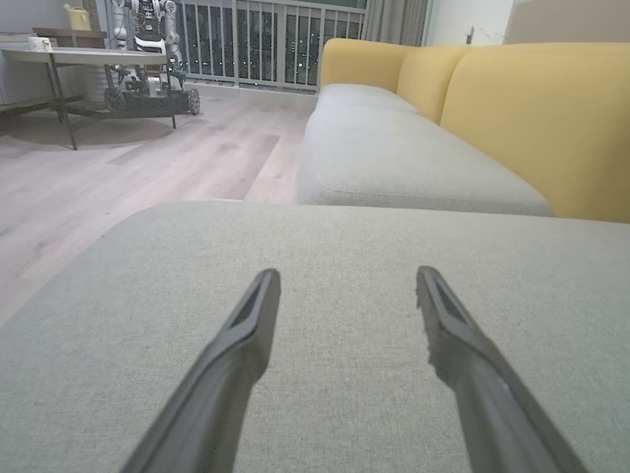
Between point column 83, row 24 and point column 509, row 8, which is at greater depth?
Point column 83, row 24.
Is point column 64, row 184 nearer to the camera than point column 91, row 421, or the other way round?
Point column 91, row 421.
camera to point column 312, row 131 distance pls
No need to be exact.
~1.2 meters.
How far from the camera would you say point column 164, row 123 is? No need to be exact.
~2.6 meters.
